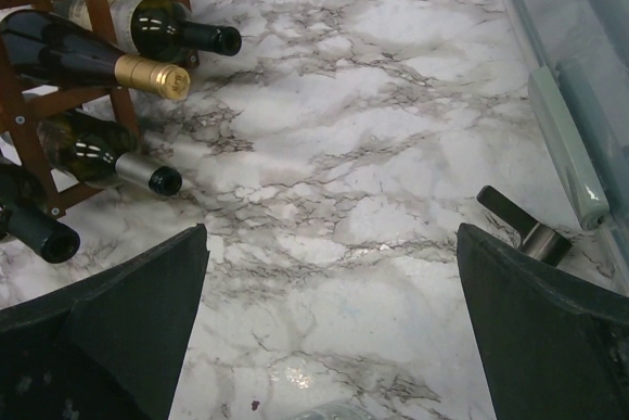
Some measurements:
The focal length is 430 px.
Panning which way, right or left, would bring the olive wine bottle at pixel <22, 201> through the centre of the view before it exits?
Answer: Left.
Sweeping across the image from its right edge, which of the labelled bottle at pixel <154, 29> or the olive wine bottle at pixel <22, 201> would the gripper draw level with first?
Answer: The labelled bottle.
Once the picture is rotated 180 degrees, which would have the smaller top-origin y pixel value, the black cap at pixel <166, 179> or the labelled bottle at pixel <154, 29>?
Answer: The black cap.
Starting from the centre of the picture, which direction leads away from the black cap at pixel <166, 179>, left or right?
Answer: Right.
